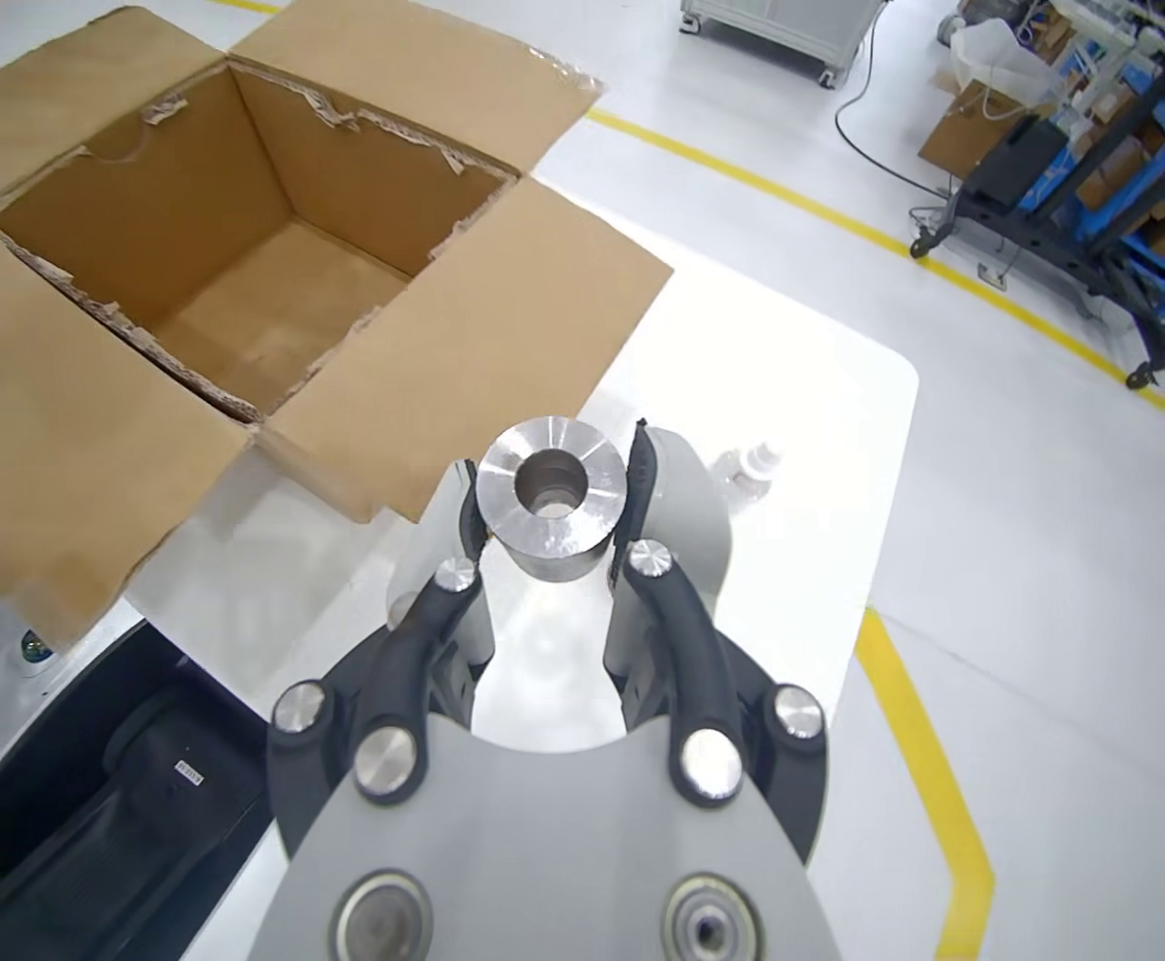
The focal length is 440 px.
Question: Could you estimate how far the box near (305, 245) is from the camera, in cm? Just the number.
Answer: 44.9

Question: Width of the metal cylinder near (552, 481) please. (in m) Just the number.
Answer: 0.037

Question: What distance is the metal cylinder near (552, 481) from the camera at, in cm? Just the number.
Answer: 11.7

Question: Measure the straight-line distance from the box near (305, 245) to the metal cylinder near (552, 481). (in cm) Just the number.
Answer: 48.6

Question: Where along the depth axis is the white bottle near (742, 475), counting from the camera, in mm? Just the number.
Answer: 268

